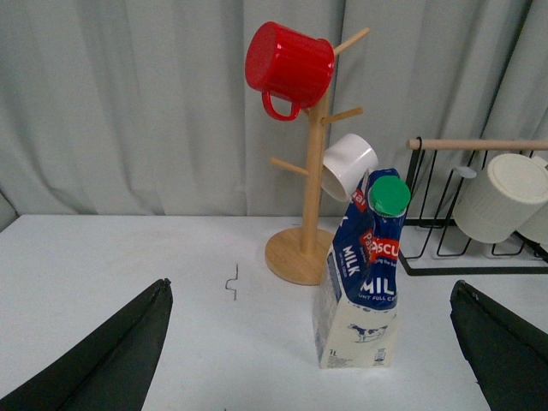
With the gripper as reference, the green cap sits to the right.
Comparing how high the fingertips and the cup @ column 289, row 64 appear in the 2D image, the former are lower.
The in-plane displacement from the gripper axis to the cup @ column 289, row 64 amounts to 1 cm right and 3 cm up.
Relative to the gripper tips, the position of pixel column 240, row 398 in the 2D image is lower.
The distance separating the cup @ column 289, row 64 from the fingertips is 27 cm.
